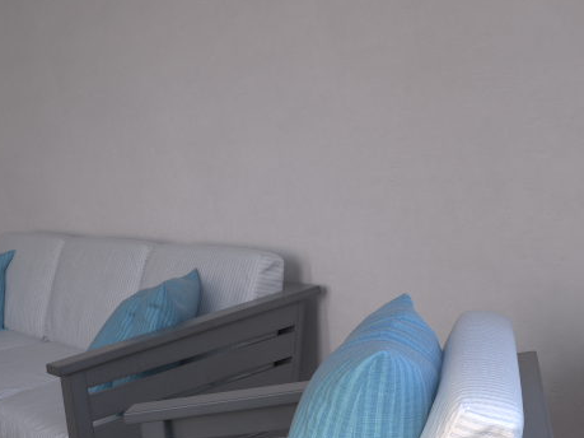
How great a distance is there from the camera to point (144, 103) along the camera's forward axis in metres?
3.92

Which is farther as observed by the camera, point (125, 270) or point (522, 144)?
point (125, 270)

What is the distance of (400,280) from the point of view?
294cm

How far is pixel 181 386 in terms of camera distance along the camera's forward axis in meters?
2.93

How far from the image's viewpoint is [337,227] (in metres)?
3.12

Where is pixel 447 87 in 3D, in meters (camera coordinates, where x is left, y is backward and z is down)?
(-0.37, -2.69, -0.31)

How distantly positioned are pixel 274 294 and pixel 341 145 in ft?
1.49

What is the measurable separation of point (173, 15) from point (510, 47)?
4.82 feet

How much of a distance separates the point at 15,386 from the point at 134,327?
2.20ft

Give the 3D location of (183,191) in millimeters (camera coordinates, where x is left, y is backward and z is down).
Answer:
(362, -3787, -90)

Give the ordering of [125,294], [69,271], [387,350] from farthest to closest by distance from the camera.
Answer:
[69,271]
[125,294]
[387,350]

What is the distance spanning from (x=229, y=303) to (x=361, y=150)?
22.7 inches

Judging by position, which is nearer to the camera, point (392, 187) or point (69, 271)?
point (392, 187)

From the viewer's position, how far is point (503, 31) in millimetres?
2524

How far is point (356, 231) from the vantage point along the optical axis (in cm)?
305

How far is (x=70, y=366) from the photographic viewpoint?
2.73m

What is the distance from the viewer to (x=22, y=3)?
463 centimetres

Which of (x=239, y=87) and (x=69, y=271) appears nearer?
(x=239, y=87)

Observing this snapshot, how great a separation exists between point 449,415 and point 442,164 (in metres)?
1.36

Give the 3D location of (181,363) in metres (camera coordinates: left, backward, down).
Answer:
(0.32, -3.29, 0.42)

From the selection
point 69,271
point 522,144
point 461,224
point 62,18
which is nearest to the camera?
point 522,144

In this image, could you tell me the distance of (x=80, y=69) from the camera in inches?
169

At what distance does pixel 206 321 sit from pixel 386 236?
0.52 meters
